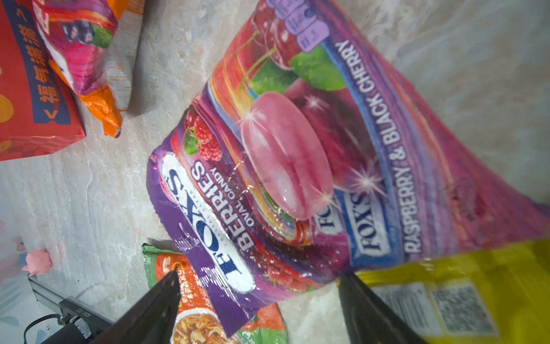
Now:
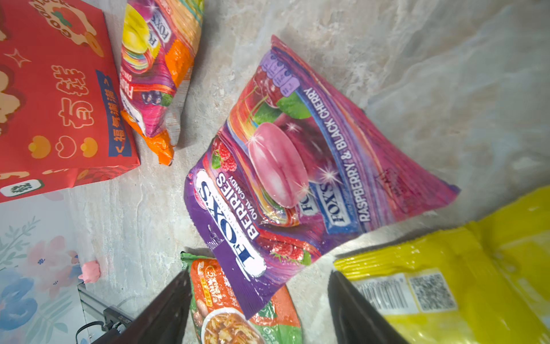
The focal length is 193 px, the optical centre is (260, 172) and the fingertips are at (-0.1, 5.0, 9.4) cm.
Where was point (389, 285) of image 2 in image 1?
[403, 296]
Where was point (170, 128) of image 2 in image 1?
[114, 84]
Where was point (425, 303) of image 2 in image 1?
[452, 323]
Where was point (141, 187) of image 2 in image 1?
[89, 165]
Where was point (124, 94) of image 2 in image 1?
[40, 28]
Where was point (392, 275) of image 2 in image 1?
[407, 284]
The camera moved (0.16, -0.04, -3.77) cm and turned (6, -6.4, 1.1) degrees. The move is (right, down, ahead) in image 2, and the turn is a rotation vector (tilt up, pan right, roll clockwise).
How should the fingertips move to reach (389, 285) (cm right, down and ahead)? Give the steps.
In image 1: (403, 296)
Lens distortion: small
Without the rotation = (403, 296) rotated by (-6, 6.4, -1.1) degrees = (457, 338)
Parallax in x = 457 − 389 = 68 px
Pixels from centre = 457 − 260 = 197 px
Depth = (focal length × move right − pixels from centre × move ahead) / parallax = (193 × 0.16 − 197 × (-3.77)) / 68 = (30.88 − (-742.69)) / 68 = 773.57 / 68 = 11.4 cm
Right of the camera ≈ 7.6 cm
Down from the camera ≈ 6.3 cm
Offset = (right, down, depth) − fingertips = (7.6, 6.3, 11.4) − (-0.1, 5.0, 9.4) = (7.7, 1.3, 2.0) cm
Between the fingers? no
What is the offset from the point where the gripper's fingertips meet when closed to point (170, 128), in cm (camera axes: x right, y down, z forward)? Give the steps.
In image 1: (114, 84)
Lens distortion: small
Without the rotation = (114, 84) rotated by (-6, 6.4, -1.1) degrees = (149, 115)
Parallax in x = 149 − 170 = -21 px
Pixels from centre = 149 − 260 = -111 px
Depth = (focal length × move right − pixels from centre × move ahead) / parallax = (193 × 0.16 − (-111) × (-3.77)) / (-21) = (30.88 − 418.47) / (-21) = -387.59 / (-21) = 18.5 cm
Right of the camera ≈ -8.6 cm
Down from the camera ≈ -3.9 cm
Offset = (right, down, depth) − fingertips = (-8.6, -3.9, 18.5) − (-0.1, 5.0, 9.4) = (-8.5, -8.9, 9.1) cm
Between the fingers? no
